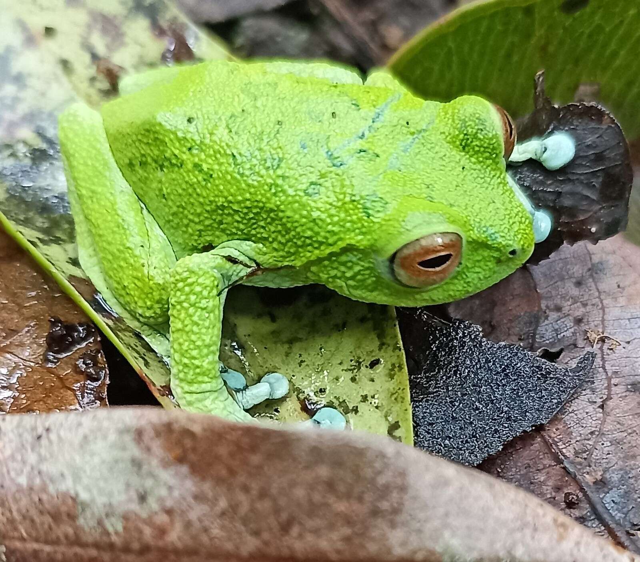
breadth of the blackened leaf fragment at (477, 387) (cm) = 1.7
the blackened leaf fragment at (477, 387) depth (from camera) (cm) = 10.3
